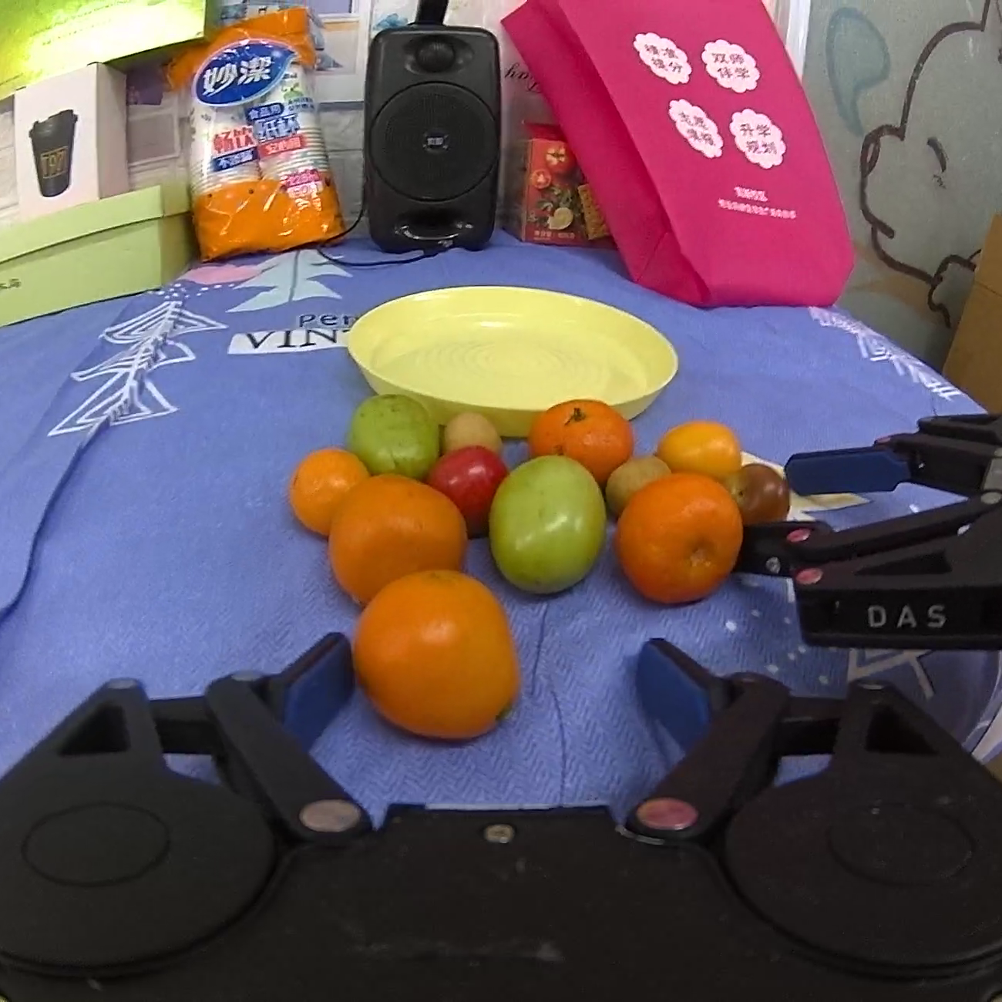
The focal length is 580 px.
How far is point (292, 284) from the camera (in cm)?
42.4
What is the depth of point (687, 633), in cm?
16.8
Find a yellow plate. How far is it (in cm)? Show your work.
Pixel: (502, 353)
Opposite edges: (348, 341), (668, 381)
Span in the image = sqrt((668 - 348)**2 + (381 - 341)**2) = 322 px
True span ~ 17.7 cm
Depth = focal length * true span / span in the image = 580 * 17.7 / 322 = 31.9 cm
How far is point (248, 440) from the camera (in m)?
0.244
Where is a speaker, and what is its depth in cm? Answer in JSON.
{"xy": [434, 78], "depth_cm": 41.1}
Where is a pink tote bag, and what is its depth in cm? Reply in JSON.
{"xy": [677, 102], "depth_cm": 44.5}
